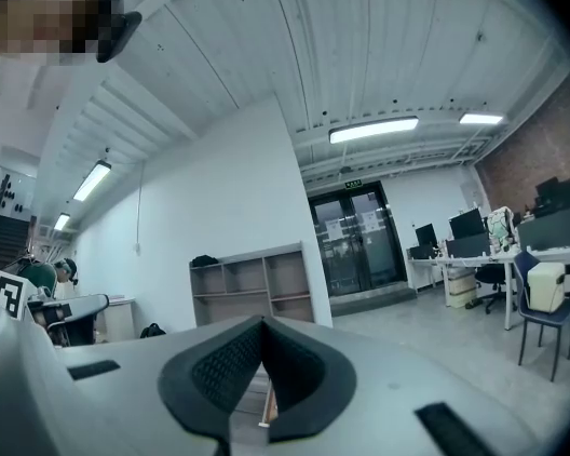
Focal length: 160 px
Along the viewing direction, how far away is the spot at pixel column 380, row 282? Close to 322.4 cm.
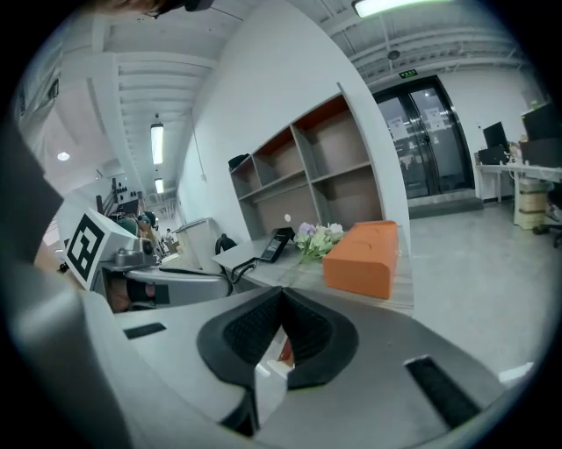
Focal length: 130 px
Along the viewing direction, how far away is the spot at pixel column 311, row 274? Close to 36.6 cm.
